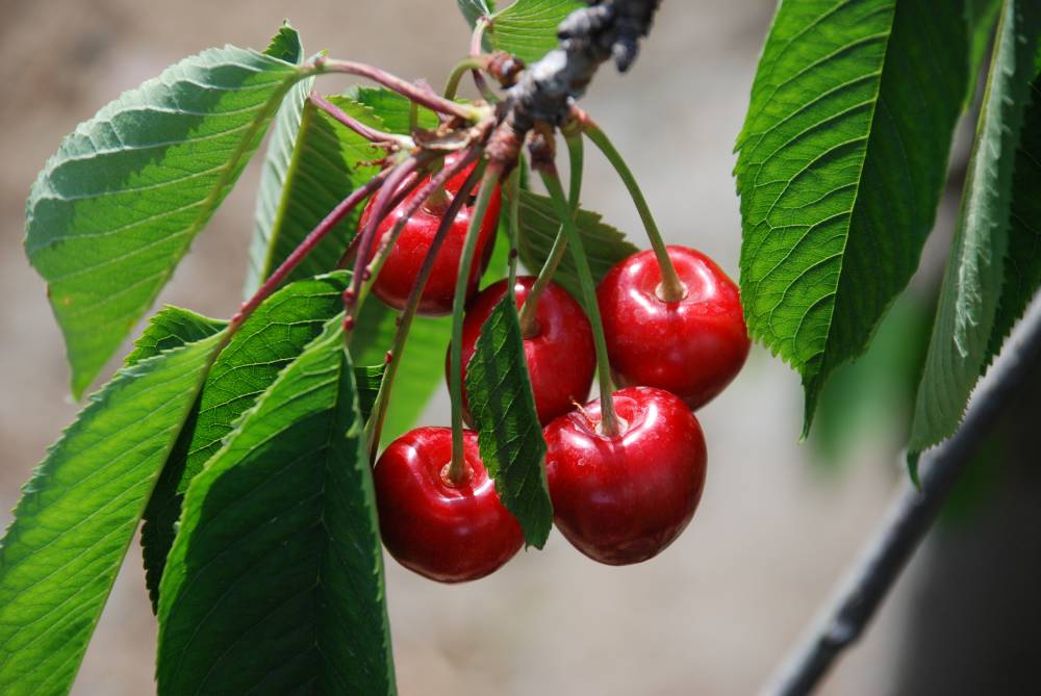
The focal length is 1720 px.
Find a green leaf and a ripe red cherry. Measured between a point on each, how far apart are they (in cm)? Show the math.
Green leaf: pixel (144, 190), depth: about 24.9 cm
Ripe red cherry: pixel (626, 474), depth: about 25.2 cm
Gap across the image: about 8.1 cm
Depth gap = 25.2 - 24.9 = 0.3 cm
Total distance = sqrt(gap across the image^2 + depth gap^2) = sqrt(8.1^2 + 0.3^2) = 8.1 cm
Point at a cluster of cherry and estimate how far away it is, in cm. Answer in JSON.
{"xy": [583, 453], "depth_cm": 25.4}
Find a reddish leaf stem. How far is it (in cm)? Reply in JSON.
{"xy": [307, 247], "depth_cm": 24.4}
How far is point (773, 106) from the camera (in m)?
0.241
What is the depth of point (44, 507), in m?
0.246
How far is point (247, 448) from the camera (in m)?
0.233
